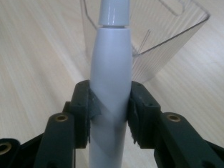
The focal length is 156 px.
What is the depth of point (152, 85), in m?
0.241
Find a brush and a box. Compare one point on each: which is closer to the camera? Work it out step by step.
Brush: pixel (110, 71), depth ~ 8.2 cm
Box: pixel (164, 36), depth ~ 20.3 cm
Depths: 8.2 < 20.3
Closer: brush
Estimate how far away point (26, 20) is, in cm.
29.2
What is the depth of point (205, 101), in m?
0.232
